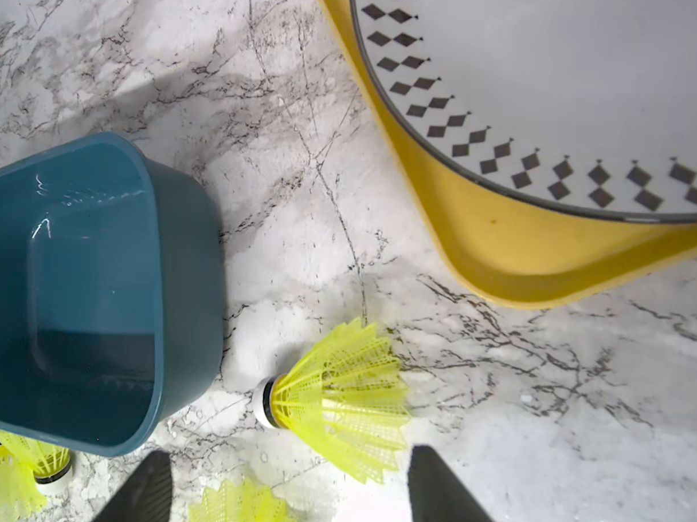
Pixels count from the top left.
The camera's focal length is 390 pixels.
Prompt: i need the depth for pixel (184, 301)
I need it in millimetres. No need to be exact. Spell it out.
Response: one hundred ninety-three millimetres

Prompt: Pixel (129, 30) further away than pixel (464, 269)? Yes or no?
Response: yes

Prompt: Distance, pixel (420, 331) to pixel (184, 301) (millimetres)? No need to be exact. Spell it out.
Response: one hundred twenty-two millimetres

